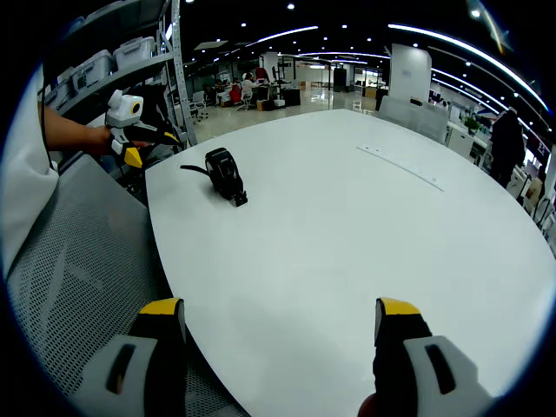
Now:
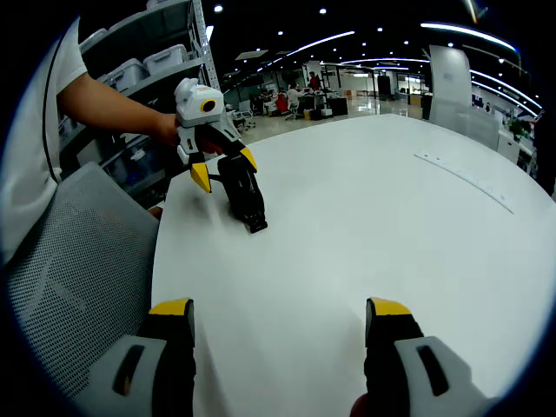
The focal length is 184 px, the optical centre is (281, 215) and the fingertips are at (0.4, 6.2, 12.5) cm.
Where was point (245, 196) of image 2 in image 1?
[227, 181]
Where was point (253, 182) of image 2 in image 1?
[235, 170]
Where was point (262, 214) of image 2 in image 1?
[243, 193]
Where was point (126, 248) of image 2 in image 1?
[129, 233]
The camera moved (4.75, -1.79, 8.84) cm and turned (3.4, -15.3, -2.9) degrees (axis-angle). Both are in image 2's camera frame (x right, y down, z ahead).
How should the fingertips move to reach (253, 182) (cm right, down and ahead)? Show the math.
Same point in image 1: (235, 170)
Lens distortion: small
Without the rotation = (235, 170) rotated by (-3.4, 15.3, 2.9) degrees = (287, 182)
Parallax in x = 287 - 253 = 34 px
Pixels from centre = 287 - 281 = 6 px
Depth = (focal length * move right - pixels from centre * move ahead) / parallax = (184 * 4.75 - 6 * 8.84) / 34 = (874 - 53.04) / 34 = 820.96 / 34 = 24.1 cm
Right of the camera: about -3.8 cm
Down from the camera: about -4.4 cm
From the fingertips = (right, down, depth) - fingertips = (-3.8, -4.4, 24.1) - (0.4, 6.2, 12.5) = (-4.2, -10.6, 11.6) cm
Between the fingers? no
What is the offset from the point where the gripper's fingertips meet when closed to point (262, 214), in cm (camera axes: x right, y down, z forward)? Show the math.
Same point in image 1: (243, 193)
Lens distortion: small
Without the rotation = (243, 193) rotated by (-3.4, 15.3, 2.9) degrees = (294, 204)
Parallax in x = 294 - 262 = 32 px
Pixels from centre = 294 - 281 = 13 px
Depth = (focal length * move right - pixels from centre * move ahead) / parallax = (184 * 4.75 - 13 * 8.84) / 32 = (874 - 114.92) / 32 = 759.08 / 32 = 23.7 cm
Right of the camera = (x - centre x) * depth / focal length = (262 - 281) * 23.7 / 184 = -2.4 cm
Down from the camera = (y - centre y) * depth / focal length = (214 - 215) * 23.7 / 184 = -0.1 cm
From the fingertips = (right, down, depth) - fingertips = (-2.4, -0.1, 23.7) - (0.4, 6.2, 12.5) = (-2.8, -6.3, 11.2) cm
Between the fingers? no
